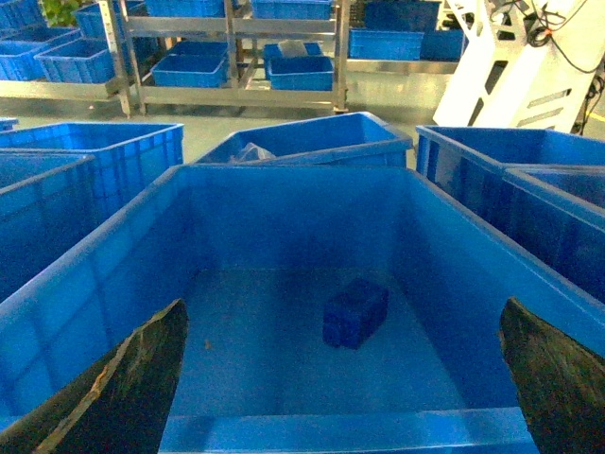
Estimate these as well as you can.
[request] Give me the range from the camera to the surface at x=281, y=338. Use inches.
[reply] 17.1
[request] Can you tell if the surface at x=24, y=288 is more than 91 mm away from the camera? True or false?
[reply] true
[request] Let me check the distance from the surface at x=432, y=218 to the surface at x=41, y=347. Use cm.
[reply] 36.2
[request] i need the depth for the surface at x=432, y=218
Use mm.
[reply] 420
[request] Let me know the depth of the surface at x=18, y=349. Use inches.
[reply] 7.6
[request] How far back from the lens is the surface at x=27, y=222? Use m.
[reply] 0.431
